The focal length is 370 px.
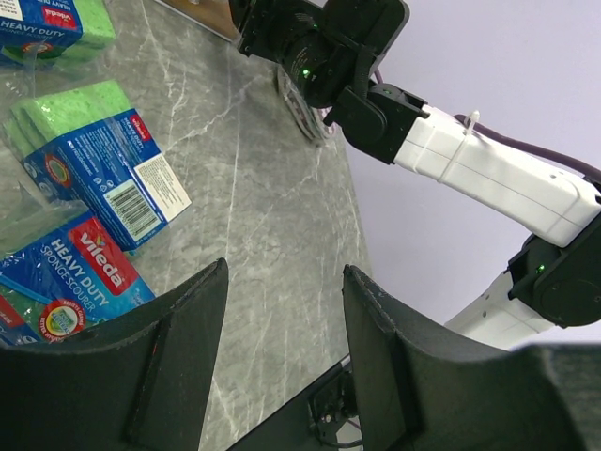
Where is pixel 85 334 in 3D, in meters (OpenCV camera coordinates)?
(-0.045, 0.022, 0.077)

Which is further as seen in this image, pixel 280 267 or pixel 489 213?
pixel 489 213

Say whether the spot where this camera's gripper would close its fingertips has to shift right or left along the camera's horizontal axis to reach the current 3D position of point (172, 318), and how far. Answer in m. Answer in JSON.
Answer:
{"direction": "left", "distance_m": 0.025}

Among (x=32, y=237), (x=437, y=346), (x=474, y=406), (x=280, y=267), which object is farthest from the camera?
(x=280, y=267)

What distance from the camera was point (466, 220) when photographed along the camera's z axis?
2.470ft

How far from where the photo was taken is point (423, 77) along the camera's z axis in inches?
31.10

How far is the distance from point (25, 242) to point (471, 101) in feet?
2.579

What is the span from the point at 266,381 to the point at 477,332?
0.256 meters

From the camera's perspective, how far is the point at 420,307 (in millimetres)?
803

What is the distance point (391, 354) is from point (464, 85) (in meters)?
0.813

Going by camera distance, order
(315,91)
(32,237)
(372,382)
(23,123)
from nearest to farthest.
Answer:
1. (372,382)
2. (32,237)
3. (23,123)
4. (315,91)

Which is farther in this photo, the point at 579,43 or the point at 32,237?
the point at 579,43

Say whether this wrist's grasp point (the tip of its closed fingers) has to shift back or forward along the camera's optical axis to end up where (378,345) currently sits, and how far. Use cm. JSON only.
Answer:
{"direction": "back", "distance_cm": 6.4}

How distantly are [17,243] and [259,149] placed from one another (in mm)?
376

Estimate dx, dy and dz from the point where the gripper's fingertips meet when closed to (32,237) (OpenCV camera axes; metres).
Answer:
(-0.149, -0.012, 0.062)

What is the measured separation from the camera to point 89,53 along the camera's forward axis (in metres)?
0.295

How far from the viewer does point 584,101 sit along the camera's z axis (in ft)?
2.137

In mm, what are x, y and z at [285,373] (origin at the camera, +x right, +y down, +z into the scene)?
(-18, 192, 484)

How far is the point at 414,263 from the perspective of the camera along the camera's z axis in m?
0.805

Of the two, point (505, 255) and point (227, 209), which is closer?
point (227, 209)

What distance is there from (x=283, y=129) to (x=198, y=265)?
31.6 centimetres

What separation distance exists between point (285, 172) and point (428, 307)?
0.446 metres

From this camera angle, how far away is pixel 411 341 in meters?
0.073

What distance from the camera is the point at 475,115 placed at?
339mm

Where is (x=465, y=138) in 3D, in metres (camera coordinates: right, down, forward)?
(0.151, -0.081, 0.332)

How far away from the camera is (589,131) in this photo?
2.126 ft

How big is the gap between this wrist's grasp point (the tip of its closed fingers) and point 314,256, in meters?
0.468
